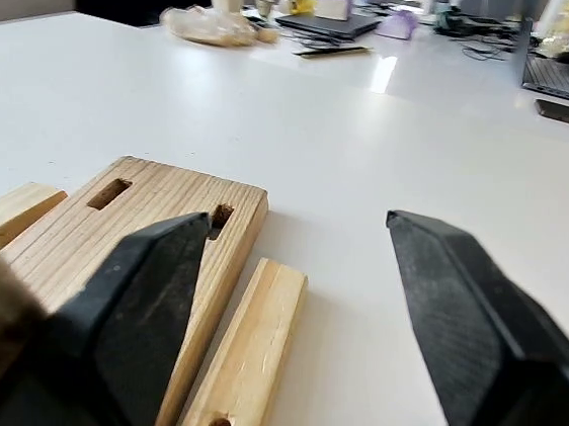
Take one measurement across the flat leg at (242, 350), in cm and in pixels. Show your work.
True size ~ 3.1 cm
Edge pixels: (221, 340), (279, 369)
Size in pixels = sqrt((279 - 221)**2 + (369 - 340)**2) = 65 px
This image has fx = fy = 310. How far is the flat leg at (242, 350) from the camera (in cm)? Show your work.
Depth = focal length * true size / size in pixels = 310 * 3.1 / 65 = 14.8 cm
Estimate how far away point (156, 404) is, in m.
0.069
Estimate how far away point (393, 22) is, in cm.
83.3
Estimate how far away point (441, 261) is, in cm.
6.8
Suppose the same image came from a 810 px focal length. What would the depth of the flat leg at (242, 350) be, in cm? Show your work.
Depth = focal length * true size / size in pixels = 810 * 3.1 / 65 = 38.6 cm
